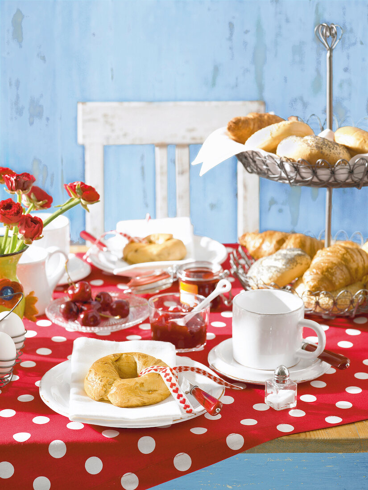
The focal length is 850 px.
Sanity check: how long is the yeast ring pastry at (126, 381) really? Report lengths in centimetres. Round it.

About 9 centimeters.

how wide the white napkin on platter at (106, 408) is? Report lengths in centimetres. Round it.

About 13 centimeters, judging by the image.

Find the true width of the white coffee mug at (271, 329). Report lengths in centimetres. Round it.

Approximately 12 centimeters.

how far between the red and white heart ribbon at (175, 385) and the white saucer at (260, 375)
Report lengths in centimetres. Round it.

I get 13 centimeters.

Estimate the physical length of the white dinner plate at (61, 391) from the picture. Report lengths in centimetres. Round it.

Best guess, 22 centimeters.

